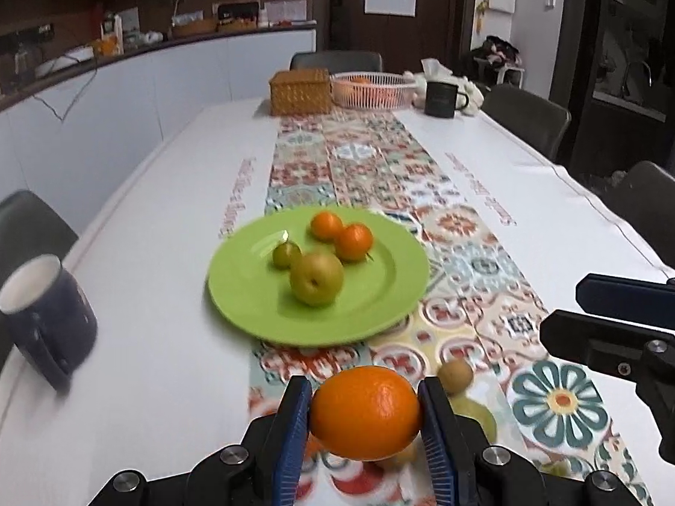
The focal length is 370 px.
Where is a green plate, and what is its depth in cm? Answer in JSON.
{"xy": [383, 289], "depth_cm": 35.2}
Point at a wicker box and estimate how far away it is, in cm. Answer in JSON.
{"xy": [300, 91], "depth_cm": 82.4}
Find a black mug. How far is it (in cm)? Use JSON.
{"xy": [440, 94], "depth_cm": 85.8}
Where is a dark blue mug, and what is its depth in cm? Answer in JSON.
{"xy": [52, 325], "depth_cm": 23.0}
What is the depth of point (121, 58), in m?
1.126
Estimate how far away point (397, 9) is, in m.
1.849
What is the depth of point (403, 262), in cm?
37.4
